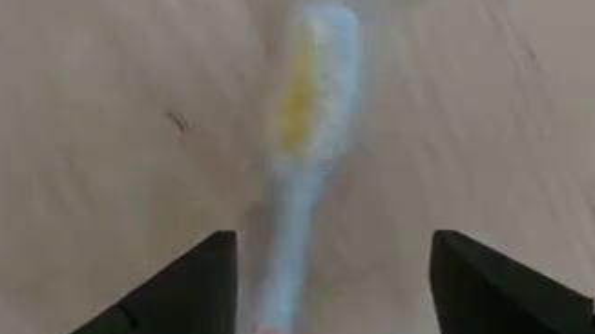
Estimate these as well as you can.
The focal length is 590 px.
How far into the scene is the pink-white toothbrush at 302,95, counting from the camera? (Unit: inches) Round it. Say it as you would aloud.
Five inches

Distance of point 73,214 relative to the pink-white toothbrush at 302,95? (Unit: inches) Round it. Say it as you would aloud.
Two inches

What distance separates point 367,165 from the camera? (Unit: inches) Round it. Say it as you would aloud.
Five inches

